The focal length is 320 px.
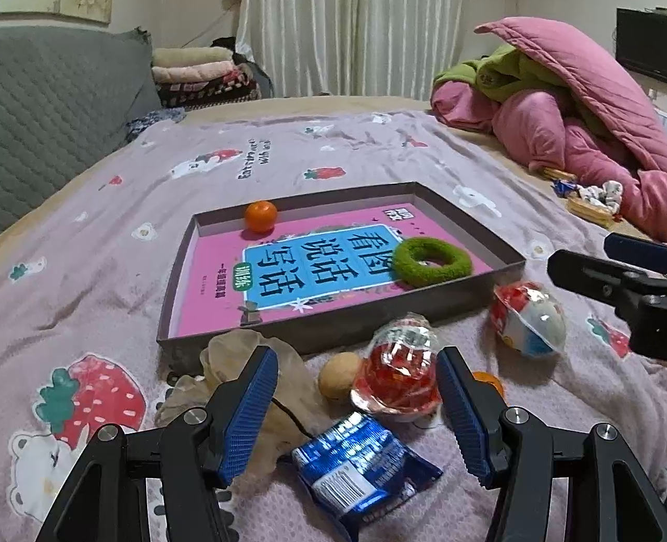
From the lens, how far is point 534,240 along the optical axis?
0.349m

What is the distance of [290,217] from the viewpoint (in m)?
0.401

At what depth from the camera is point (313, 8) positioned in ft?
6.625

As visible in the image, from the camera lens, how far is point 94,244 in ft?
1.154

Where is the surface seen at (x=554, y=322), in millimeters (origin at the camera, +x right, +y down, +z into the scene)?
(151, 36, 181)

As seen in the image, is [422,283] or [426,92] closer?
[422,283]

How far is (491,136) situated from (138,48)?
1.773m

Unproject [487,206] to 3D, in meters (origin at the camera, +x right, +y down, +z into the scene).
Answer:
(0.215, -0.092, 0.409)

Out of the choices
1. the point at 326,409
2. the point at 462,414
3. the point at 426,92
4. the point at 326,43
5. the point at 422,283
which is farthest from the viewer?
the point at 426,92

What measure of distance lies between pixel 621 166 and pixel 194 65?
2.031 m

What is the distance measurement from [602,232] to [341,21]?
8.994 ft

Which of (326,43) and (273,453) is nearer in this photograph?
(273,453)

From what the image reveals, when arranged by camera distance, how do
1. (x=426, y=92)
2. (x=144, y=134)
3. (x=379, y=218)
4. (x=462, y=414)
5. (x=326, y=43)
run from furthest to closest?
(x=426, y=92)
(x=326, y=43)
(x=144, y=134)
(x=379, y=218)
(x=462, y=414)

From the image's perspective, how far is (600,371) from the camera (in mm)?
179

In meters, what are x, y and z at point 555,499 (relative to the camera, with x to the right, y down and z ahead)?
(0.127, 0.137, 0.118)

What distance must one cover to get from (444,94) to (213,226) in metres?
0.950

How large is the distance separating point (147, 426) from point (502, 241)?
13.02 inches

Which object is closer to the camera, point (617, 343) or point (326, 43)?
point (617, 343)

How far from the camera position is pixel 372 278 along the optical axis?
289mm

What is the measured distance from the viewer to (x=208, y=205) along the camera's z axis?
0.448m

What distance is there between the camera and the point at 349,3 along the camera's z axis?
6.652 ft

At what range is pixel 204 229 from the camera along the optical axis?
0.380 meters

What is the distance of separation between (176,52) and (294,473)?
2.088m
